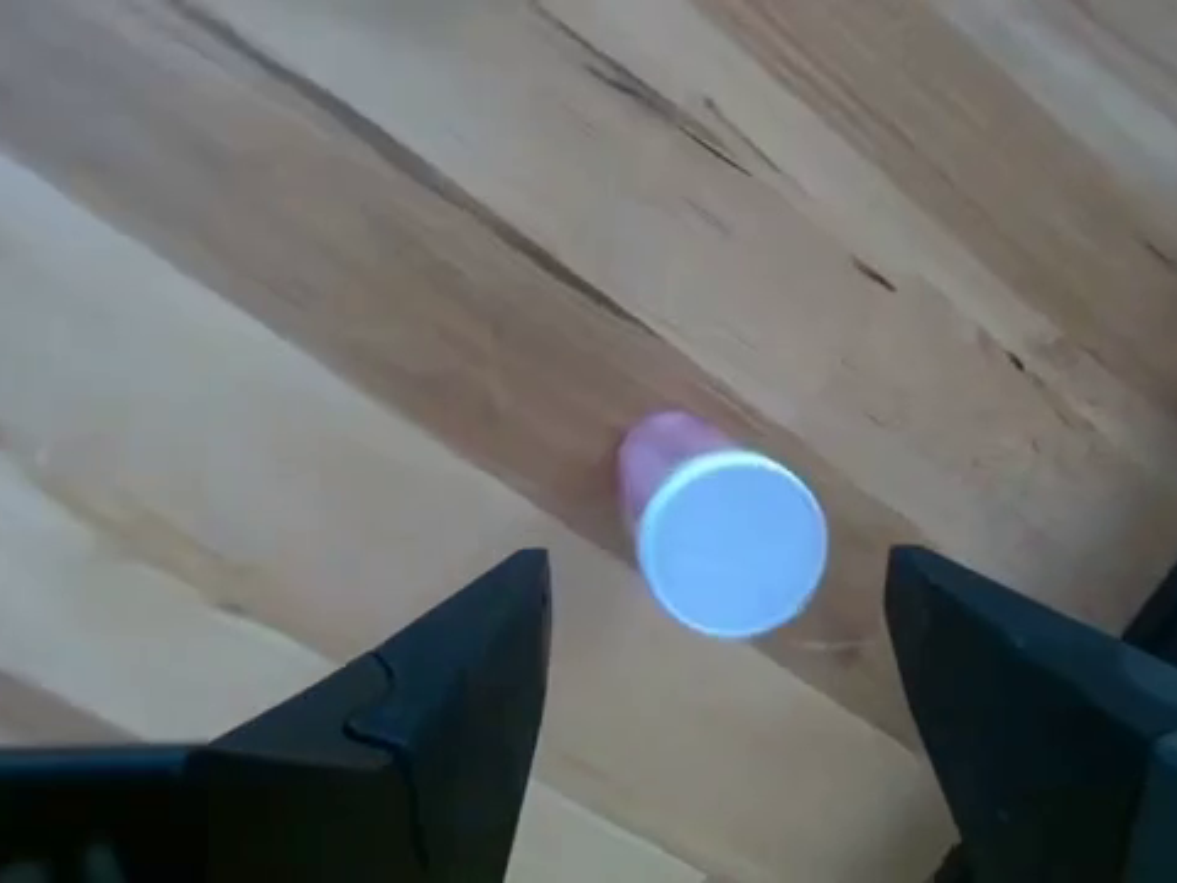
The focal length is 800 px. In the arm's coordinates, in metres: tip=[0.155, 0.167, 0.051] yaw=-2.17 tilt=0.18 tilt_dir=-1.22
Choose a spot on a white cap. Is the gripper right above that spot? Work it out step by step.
White cap: at (719, 538)
Spot straight below the gripper: (730, 571)
Gap right in the picture ≈ -0.001 m
Gap up in the picture ≈ 0.005 m
Picture right, in the arm's axes = (cos(yaw), sin(yaw)) = (cos(-2.17), sin(-2.17)) = (-0.564, -0.826)
Picture up, in the arm's axes = (-sin(yaw), cos(yaw)) = (0.826, -0.564)
Move = gap right × picture right + gap up × picture up = -0.001 × (-0.564, -0.826) + 0.005 × (0.826, -0.564) = (0.005, -0.002) m
New position = tip + move = (0.155, 0.167) + (0.005, -0.002) = (0.160, 0.165) m
Distance to move = √(0.005² + (-0.002)²) = 0.005 m
Lined up (within 0.02 m)? 0.005 < 0.02, so yes
